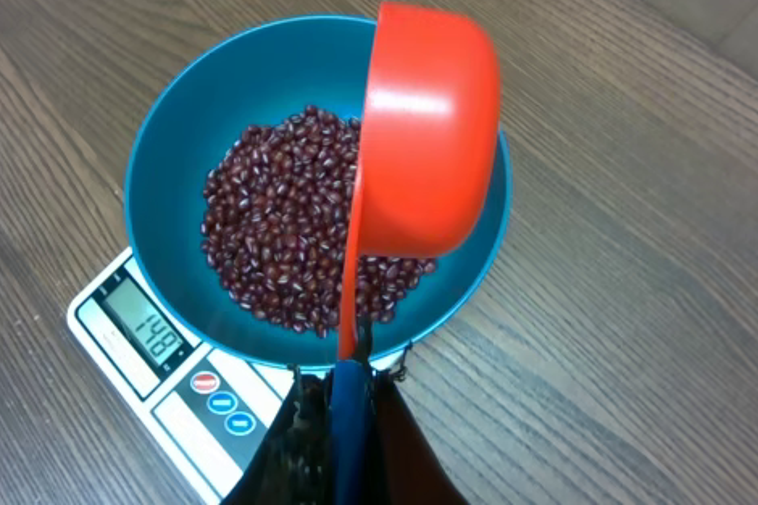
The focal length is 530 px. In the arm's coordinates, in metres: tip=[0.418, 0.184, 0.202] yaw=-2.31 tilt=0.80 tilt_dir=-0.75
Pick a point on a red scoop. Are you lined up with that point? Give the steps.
Red scoop: at (431, 128)
Where the gripper would land if lowered straight down: (355, 410)
Error right in the picture ~ 0.015 m
Error up in the picture ~ 0.056 m
Picture right, in the arm's axes = (cos(yaw), sin(yaw)) = (cos(-2.31), sin(-2.31)) = (-0.674, -0.739)
Picture up, in the arm's axes = (-sin(yaw), cos(yaw)) = (0.739, -0.674)
Move = error right * picture right + error up * picture up = 0.015 * (-0.674, -0.739) + 0.056 * (0.739, -0.674) = (0.031, -0.049) m
Target = tip + move = (0.418, 0.184) + (0.031, -0.049) = (0.449, 0.135) m
Distance to move = sqrt(0.031**2 + (-0.049)**2) = 0.058 m
Lined up (within 0.02 m)? 0.058 >= 0.02, so no
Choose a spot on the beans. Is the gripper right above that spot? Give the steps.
Beans: at (270, 231)
Where the gripper would land if lowered straight down: (355, 410)
Error right in the picture ~ -0.044 m
Error up in the picture ~ 0.083 m
Picture right, in the arm's axes = (cos(yaw), sin(yaw)) = (cos(-2.31), sin(-2.31)) = (-0.674, -0.739)
Picture up, in the arm's axes = (-sin(yaw), cos(yaw)) = (0.739, -0.674)
Move = error right * picture right + error up * picture up = -0.044 * (-0.674, -0.739) + 0.083 * (0.739, -0.674) = (0.091, -0.023) m
Target = tip + move = (0.418, 0.184) + (0.091, -0.023) = (0.509, 0.161) m
Distance to move = sqrt(0.091**2 + (-0.023)**2) = 0.094 m
Lined up (within 0.02 m)? 0.094 >= 0.02, so no
